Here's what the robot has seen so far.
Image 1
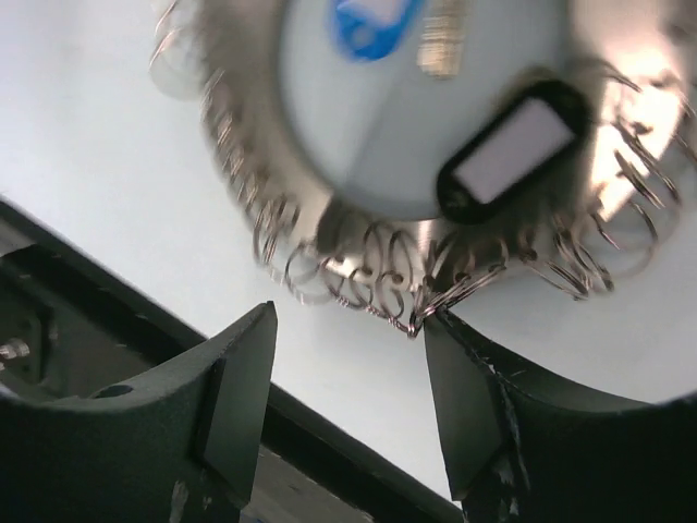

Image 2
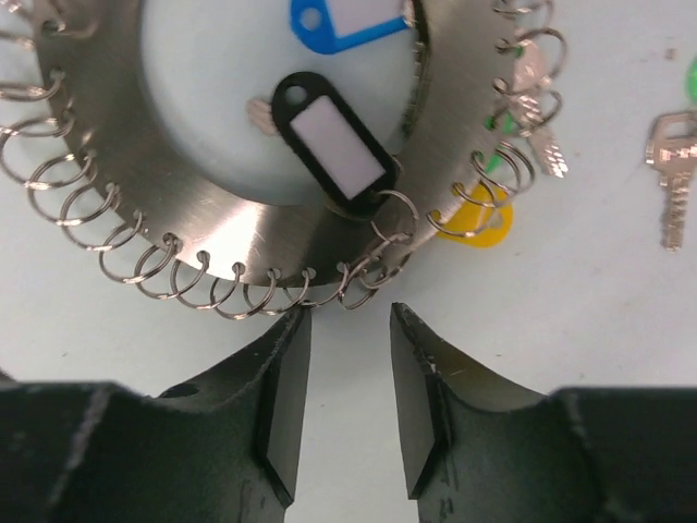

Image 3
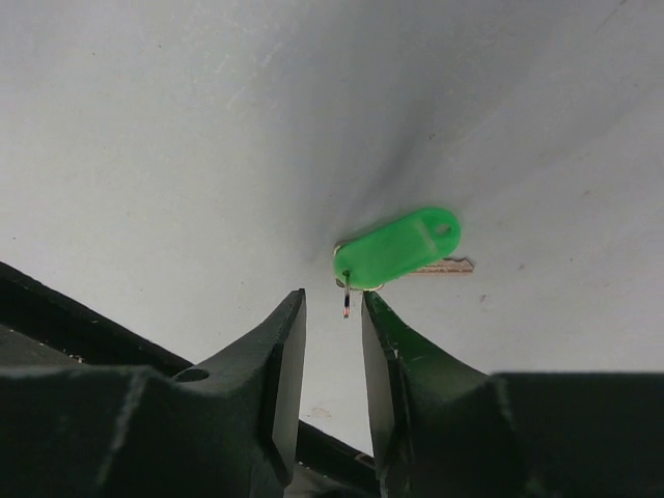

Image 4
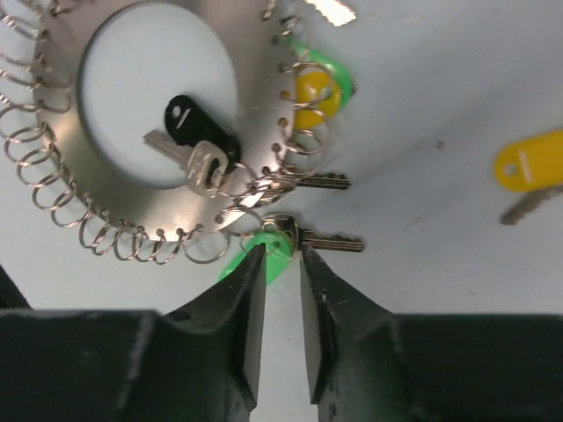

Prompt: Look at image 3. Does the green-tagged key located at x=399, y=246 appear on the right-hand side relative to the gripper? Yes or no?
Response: Yes.

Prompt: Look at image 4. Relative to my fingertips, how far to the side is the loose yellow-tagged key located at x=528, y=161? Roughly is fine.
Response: Right: 11cm.

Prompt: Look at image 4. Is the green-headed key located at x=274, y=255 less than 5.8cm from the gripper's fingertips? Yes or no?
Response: Yes.

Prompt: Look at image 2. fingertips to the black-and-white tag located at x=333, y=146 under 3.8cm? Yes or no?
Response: No.

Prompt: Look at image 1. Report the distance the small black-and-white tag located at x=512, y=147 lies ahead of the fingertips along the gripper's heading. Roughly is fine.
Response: 2cm.

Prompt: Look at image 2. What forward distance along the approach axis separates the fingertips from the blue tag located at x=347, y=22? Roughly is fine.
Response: 6cm.

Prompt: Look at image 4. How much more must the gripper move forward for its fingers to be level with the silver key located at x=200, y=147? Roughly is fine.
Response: 5cm.

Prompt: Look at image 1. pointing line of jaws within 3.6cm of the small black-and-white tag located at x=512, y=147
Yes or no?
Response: No.

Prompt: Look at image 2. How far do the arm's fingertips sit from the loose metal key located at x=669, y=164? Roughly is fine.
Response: 13cm.

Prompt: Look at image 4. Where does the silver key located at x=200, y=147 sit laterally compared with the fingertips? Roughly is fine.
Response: Left: 4cm.

